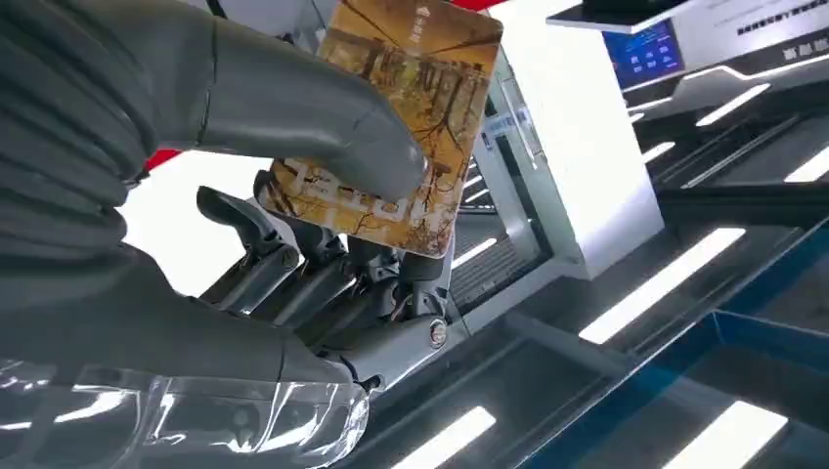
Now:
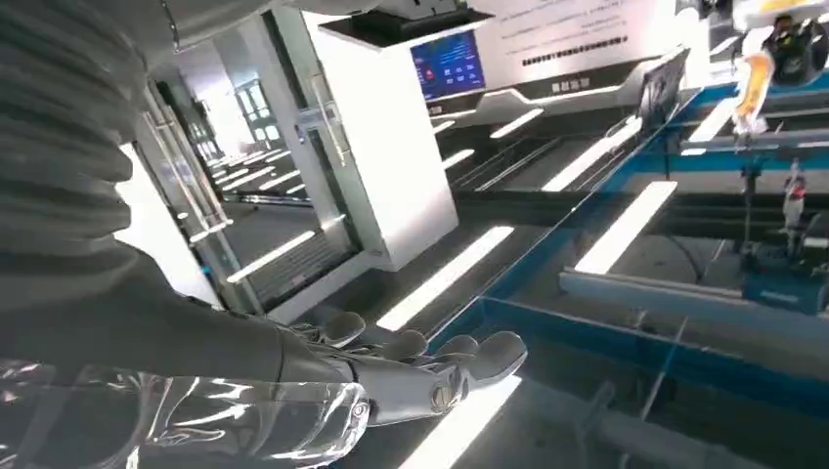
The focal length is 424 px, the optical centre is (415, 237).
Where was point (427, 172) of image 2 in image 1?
[627, 167]
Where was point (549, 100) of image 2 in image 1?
[777, 71]
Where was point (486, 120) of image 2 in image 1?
[686, 107]
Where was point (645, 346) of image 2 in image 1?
out of view
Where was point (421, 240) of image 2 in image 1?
[621, 246]
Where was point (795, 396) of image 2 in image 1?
out of view
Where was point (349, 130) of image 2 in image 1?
[539, 131]
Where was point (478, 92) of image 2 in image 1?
[675, 76]
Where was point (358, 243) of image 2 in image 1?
[548, 249]
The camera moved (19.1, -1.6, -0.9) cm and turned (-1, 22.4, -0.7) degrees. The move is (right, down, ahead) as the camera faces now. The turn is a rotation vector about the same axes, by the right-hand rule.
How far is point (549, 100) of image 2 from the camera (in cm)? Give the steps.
In image 1: (777, 71)
Lens distortion: small
Corrected for the turn = (777, 71) rotated by (1, -22.4, 0.7) degrees = (556, 99)
Parallax in x = 556 - 549 = 7 px, too small to triangulate
Depth ≈ 745.6 cm
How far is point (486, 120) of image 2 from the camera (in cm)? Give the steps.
In image 1: (686, 107)
Lens distortion: small
Corrected for the turn = (686, 107) rotated by (1, -22.4, 0.7) degrees = (493, 120)
Parallax in x = 493 - 486 = 7 px, too small to triangulate
Depth ≈ 824.7 cm
